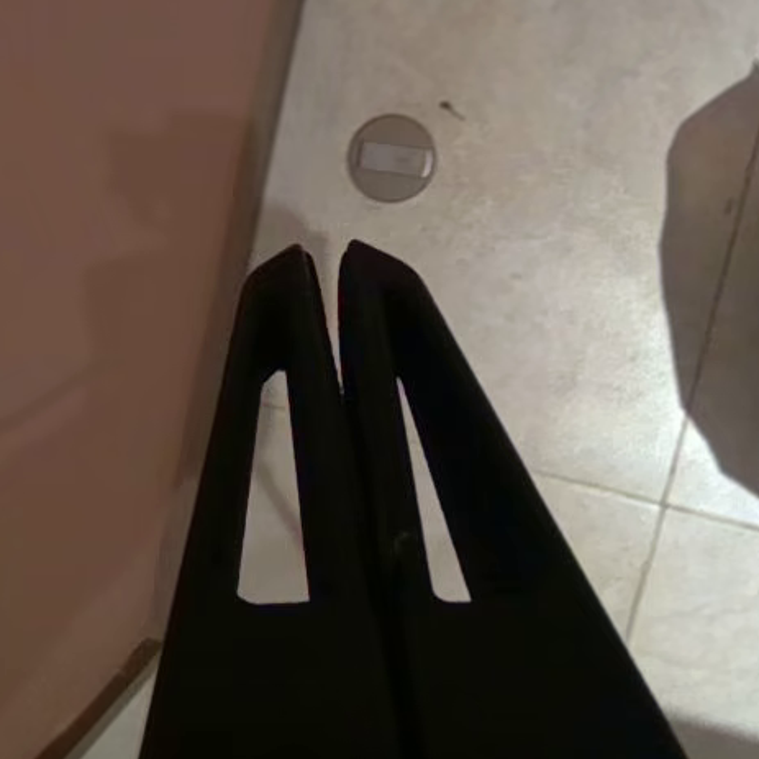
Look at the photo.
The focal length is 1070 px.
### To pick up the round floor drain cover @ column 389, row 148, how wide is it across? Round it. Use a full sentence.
A gripper closing on the round floor drain cover @ column 389, row 148 needs an opening of about 6 cm.

